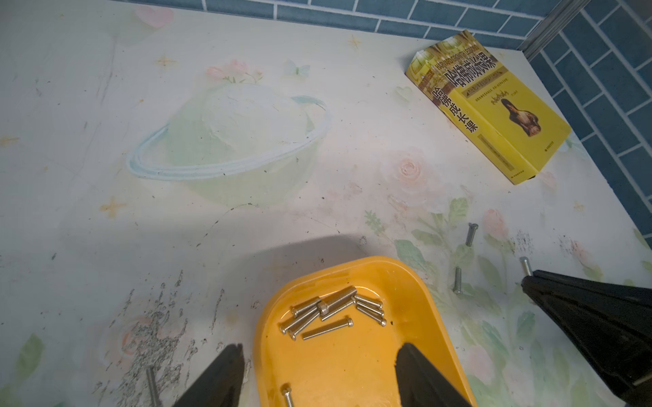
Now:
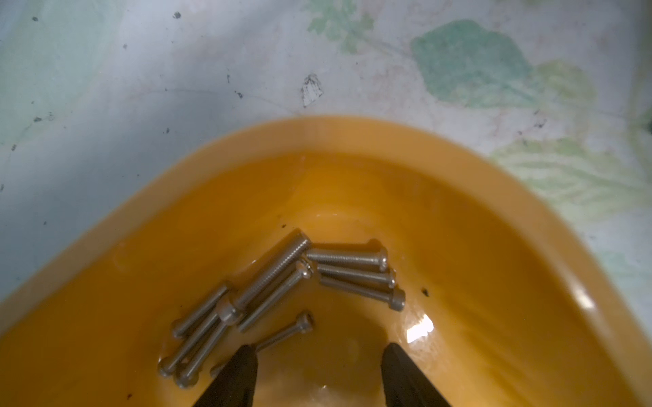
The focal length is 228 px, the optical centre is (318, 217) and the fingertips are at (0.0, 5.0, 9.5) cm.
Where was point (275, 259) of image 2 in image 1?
[342, 294]
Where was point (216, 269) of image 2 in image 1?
[317, 291]
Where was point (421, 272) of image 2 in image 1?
[392, 314]
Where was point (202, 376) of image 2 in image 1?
[298, 336]
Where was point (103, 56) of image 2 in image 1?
[289, 196]
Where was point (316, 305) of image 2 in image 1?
[352, 317]
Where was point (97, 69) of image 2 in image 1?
[285, 199]
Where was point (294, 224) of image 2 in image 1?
[351, 283]
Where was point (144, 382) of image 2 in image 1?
[270, 332]
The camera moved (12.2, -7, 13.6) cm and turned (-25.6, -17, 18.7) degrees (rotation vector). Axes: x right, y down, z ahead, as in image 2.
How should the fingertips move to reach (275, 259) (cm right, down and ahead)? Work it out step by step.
Match in image 1: (342, 294)
Lens distortion: small
With the camera's turn undone = (342, 294) rotated by (25.6, 17, -18.7) degrees = (421, 168)
Parallax in x = 421 - 275 = 146 px
Pixels from centre = 421 - 318 = 103 px
Depth = (focal length × move right - pixels from centre × move ahead) / parallax = (228 × 12.2 - 103 × 13.6) / 146 = (2781.6 - 1400.8) / 146 = 1380.8 / 146 = 9.5 cm
Right of the camera = (x - centre x) × depth / focal length = (275 - 318) × 9.5 / 228 = -1.8 cm
Down from the camera = (y - centre y) × depth / focal length = (259 - 217) × 9.5 / 228 = 1.8 cm
Offset = (right, down, depth) - fingertips = (-1.8, 1.8, 9.5) - (0.0, 5.0, 9.5) = (-1.8, -3.2, 0.0) cm
Between the fingers? no
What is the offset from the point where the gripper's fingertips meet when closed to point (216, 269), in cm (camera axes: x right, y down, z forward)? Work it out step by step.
Match in image 1: (317, 291)
Lens distortion: small
With the camera's turn undone = (317, 291) rotated by (25.6, 17, -18.7) degrees = (393, 174)
Parallax in x = 393 - 216 = 177 px
Pixels from centre = 393 - 318 = 75 px
Depth = (focal length × move right - pixels from centre × move ahead) / parallax = (228 × 12.2 - 75 × 13.6) / 177 = (2781.6 - 1020) / 177 = 1761.6 / 177 = 10.0 cm
Right of the camera ≈ -4.4 cm
Down from the camera ≈ 2.1 cm
Offset = (right, down, depth) - fingertips = (-4.4, 2.1, 10.0) - (0.0, 5.0, 9.5) = (-4.4, -2.9, 0.5) cm
Between the fingers? no
